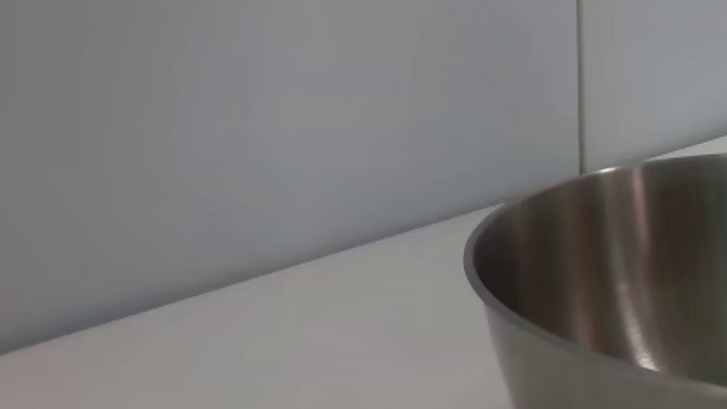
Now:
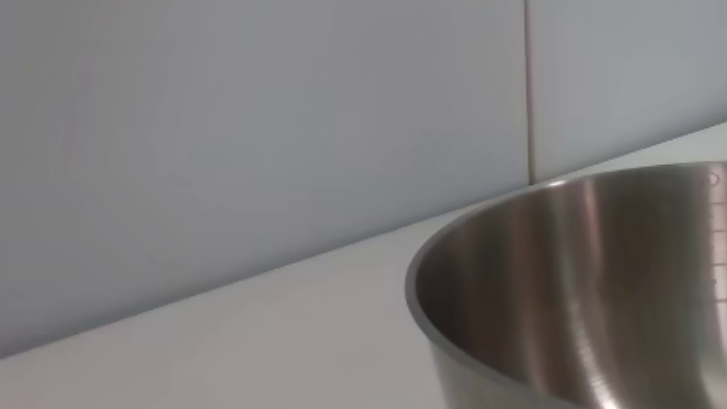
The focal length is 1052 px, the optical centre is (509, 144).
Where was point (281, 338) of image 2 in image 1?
[342, 316]
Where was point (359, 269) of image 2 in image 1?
[415, 254]
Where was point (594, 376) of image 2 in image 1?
[642, 354]
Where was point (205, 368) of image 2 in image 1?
[272, 341]
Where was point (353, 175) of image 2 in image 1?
[411, 165]
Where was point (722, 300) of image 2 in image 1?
out of view
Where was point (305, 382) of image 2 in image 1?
[366, 355]
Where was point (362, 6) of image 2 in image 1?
[422, 2]
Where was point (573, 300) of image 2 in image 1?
[621, 280]
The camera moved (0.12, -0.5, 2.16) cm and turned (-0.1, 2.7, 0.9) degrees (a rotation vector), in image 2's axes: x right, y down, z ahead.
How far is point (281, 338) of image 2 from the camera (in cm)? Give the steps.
Match in image 1: (342, 316)
Lens distortion: small
Corrected for the turn = (342, 316) rotated by (0.1, -2.7, -0.9) degrees = (294, 319)
Shift in y = 319 - 338 = -19 px
Pixels from centre = 319 - 144 = 175 px
Depth = (focal length × move down - pixels from centre × move ahead) / shift = (1052 × (-0.5) - 175 × 2.16) / (-19) = (-526 - 378) / (-19) = -904 / (-19) = 47.6 cm
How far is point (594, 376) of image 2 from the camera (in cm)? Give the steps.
Match in image 1: (642, 354)
Lens distortion: small
Corrected for the turn = (642, 354) rotated by (0.1, -2.7, -0.9) degrees = (595, 349)
Shift in y = 349 - 376 = -27 px
Pixels from centre = 349 - 144 = 205 px
Depth = (focal length × move down - pixels from centre × move ahead) / shift = (1052 × (-0.5) - 205 × 2.16) / (-27) = (-526 - 442.8) / (-27) = -968.8 / (-27) = 35.9 cm
